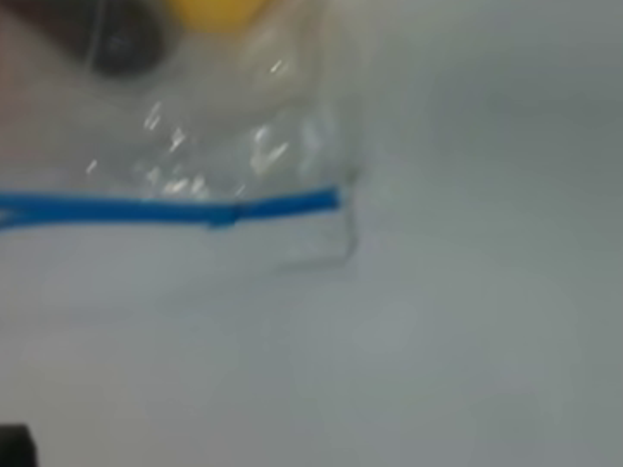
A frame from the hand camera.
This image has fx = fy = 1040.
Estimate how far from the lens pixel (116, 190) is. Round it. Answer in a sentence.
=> The depth of pixel (116, 190) is 0.50 m.
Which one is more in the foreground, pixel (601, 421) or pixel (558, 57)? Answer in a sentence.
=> Between pixel (558, 57) and pixel (601, 421), the nearer to the camera turns out to be pixel (601, 421).
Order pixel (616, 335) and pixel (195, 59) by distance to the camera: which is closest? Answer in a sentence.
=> When pixel (616, 335) and pixel (195, 59) are compared by distance to the camera, the closer is pixel (616, 335).
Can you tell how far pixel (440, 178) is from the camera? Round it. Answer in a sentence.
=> Looking through the camera, pixel (440, 178) is about 0.44 m away.
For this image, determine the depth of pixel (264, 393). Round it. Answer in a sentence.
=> From where the picture was taken, pixel (264, 393) is about 0.43 m away.
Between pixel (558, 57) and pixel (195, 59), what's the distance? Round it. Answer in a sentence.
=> Pixel (558, 57) and pixel (195, 59) are 0.18 m apart.
